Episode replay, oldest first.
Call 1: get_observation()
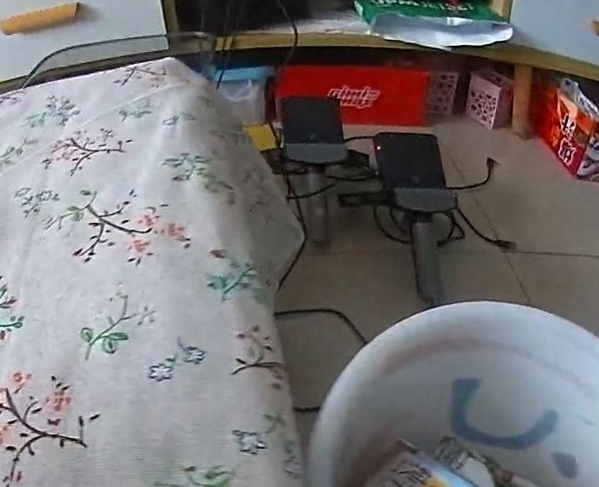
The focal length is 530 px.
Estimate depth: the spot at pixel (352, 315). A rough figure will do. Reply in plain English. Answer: The depth is 65cm.
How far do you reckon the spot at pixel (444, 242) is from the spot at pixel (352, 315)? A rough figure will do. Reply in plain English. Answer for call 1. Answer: roughly 21cm
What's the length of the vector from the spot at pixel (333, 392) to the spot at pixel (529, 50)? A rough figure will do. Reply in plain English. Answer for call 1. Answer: Straight line: 87cm.
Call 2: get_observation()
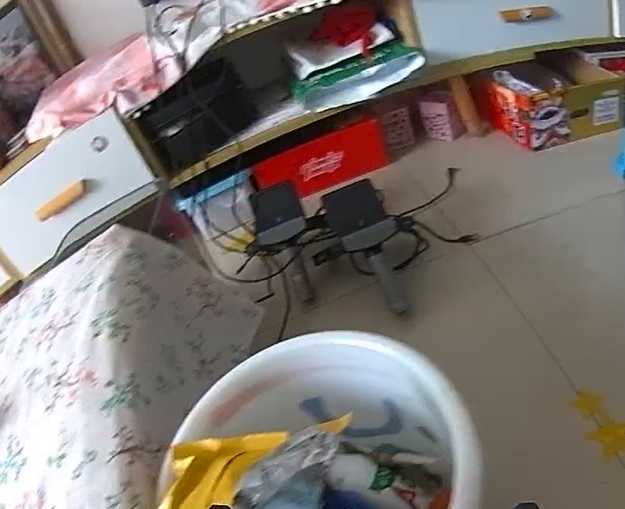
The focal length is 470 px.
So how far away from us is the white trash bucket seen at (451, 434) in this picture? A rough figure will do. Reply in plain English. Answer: It's about 21cm away.
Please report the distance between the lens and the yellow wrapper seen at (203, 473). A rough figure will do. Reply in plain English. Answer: About 24cm.
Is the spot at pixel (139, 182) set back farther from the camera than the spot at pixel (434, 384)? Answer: Yes
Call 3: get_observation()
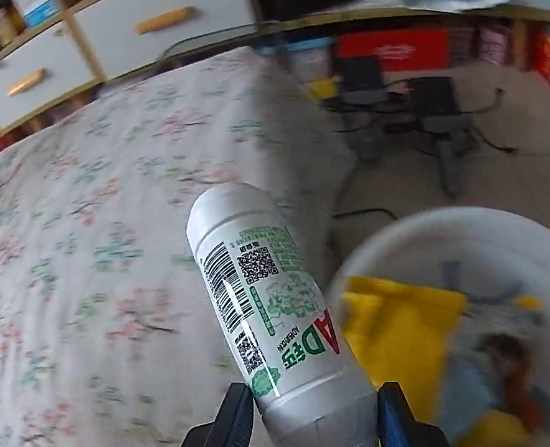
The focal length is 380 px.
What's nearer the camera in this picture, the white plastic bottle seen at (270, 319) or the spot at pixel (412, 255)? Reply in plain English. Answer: The white plastic bottle seen at (270, 319), by the look of it.
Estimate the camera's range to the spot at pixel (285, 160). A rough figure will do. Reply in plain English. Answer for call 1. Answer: About 73cm from the camera.
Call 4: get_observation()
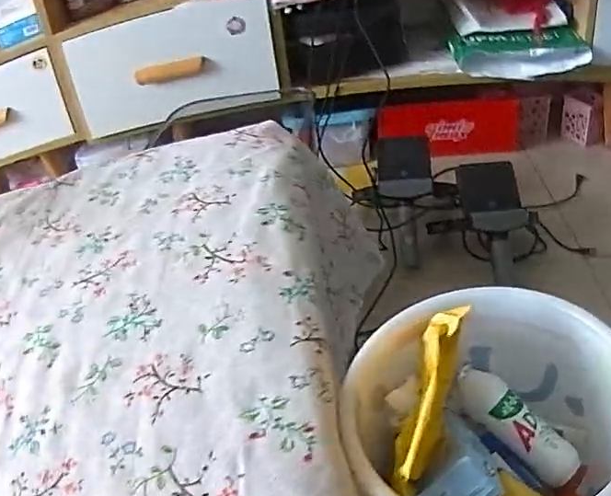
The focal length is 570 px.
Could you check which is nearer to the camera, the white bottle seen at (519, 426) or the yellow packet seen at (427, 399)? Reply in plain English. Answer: The yellow packet, I think.
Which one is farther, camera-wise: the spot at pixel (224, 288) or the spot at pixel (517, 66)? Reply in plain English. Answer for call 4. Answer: That would be the spot at pixel (517, 66).
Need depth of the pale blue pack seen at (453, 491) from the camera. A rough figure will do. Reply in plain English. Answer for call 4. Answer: 28cm, roughly.
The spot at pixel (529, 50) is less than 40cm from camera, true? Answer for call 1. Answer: No
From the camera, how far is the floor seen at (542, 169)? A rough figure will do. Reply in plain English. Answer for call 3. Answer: Maybe 62cm.
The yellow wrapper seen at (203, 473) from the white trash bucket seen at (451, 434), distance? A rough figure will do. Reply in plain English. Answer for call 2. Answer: Around 14cm.
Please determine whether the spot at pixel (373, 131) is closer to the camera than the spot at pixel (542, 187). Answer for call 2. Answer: No
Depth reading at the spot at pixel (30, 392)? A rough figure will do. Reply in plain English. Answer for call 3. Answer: The spot at pixel (30, 392) sits about 22cm away.
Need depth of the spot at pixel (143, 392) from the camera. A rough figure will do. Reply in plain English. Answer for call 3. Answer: It's 20cm away.
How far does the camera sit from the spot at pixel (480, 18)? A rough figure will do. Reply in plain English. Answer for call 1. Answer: The camera is 79cm from the spot at pixel (480, 18).
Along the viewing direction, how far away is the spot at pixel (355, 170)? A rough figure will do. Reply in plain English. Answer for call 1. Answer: I'd estimate 76cm.
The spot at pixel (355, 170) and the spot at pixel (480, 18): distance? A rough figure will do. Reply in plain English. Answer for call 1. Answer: 36cm
